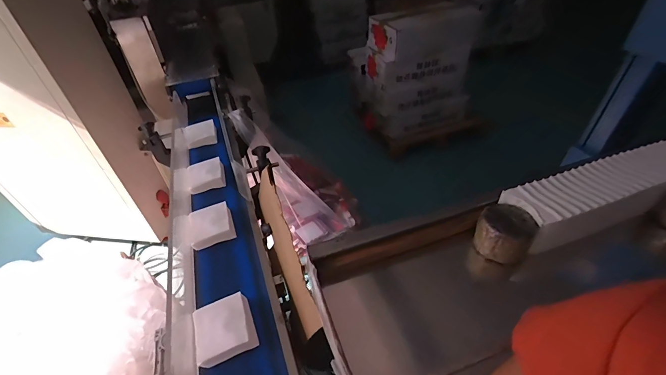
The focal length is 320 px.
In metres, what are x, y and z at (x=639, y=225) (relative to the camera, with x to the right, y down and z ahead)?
(0.618, 0.077, 0.686)

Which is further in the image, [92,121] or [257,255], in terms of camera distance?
[92,121]

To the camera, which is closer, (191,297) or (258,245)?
(191,297)

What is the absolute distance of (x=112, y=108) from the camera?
137.2 centimetres

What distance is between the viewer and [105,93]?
132.5 cm

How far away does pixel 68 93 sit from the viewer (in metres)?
1.156

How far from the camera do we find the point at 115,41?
1.221m

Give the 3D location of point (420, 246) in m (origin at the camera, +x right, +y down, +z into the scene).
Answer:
(0.174, 0.117, 0.658)

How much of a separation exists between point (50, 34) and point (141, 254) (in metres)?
1.179

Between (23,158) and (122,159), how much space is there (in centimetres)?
46.9

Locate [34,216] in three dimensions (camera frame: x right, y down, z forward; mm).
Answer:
(-1681, 164, 1758)

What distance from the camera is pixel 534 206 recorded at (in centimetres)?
61.6

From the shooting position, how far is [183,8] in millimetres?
1931

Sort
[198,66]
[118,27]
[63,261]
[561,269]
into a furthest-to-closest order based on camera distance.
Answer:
[198,66] > [118,27] > [63,261] > [561,269]

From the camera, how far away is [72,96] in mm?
1171

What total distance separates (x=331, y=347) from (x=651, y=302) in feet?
1.297

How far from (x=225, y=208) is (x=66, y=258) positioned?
58.6 cm

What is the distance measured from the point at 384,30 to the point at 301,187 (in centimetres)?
138.1

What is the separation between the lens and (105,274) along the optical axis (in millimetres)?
949

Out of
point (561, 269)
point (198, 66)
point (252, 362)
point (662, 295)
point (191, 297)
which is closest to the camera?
point (662, 295)

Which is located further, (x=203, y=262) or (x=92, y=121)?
(x=92, y=121)

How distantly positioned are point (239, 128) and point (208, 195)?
305 mm

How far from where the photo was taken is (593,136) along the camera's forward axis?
1191 mm
